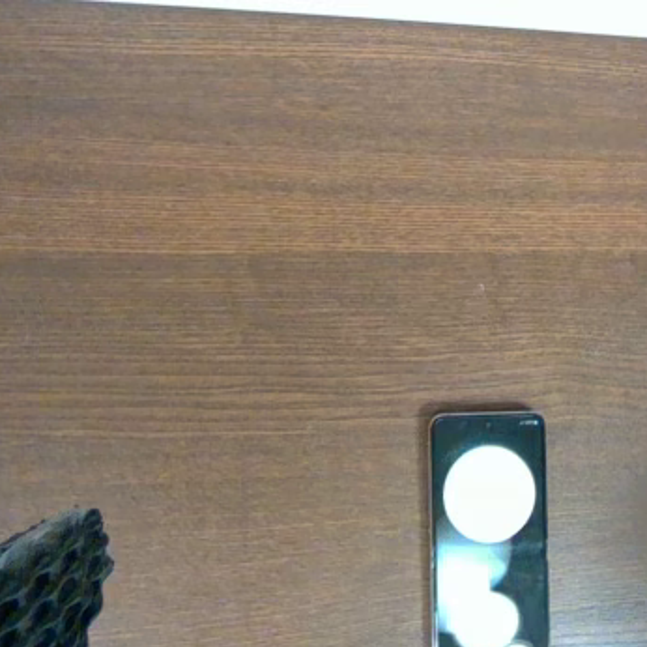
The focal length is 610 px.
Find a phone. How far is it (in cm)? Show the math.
Position in the image: (487, 464)
Endpoints: (432, 543), (546, 541)
Size in pixels = sqrt((546 - 432)^2 + (543 - 541)^2) = 114 px
Real size ≈ 7.0 cm
Distance = focal length * real size / size in pixels = 610 * 7.0 / 114 = 37.5 cm
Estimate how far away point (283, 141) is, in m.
0.363
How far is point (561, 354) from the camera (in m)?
0.383
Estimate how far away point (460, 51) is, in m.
0.386
